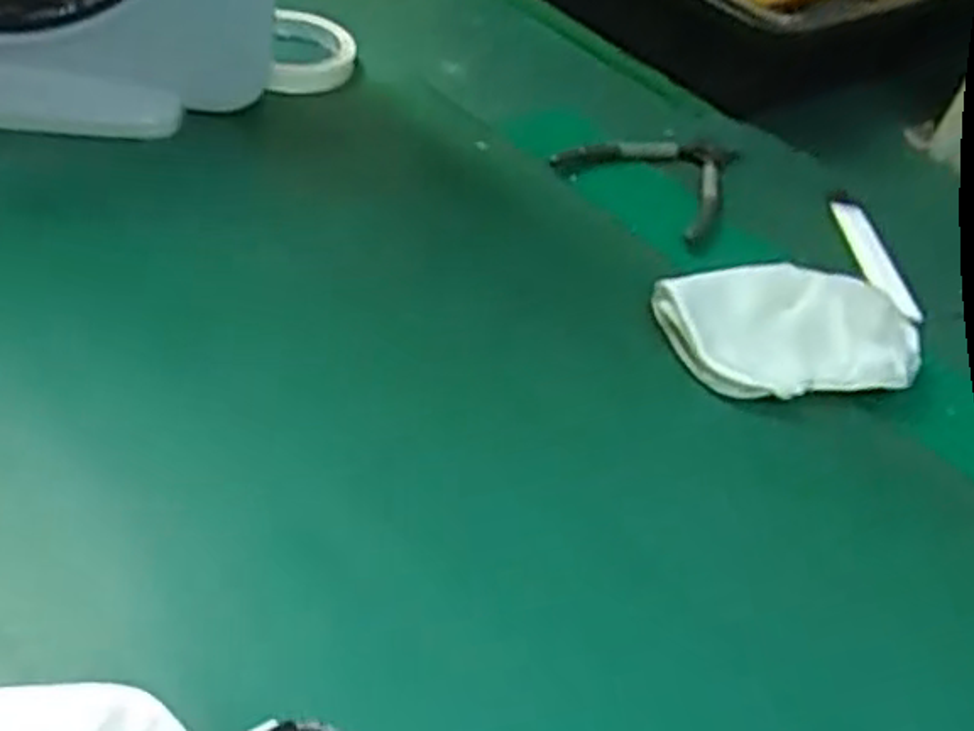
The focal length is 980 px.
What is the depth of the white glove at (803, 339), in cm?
53.6
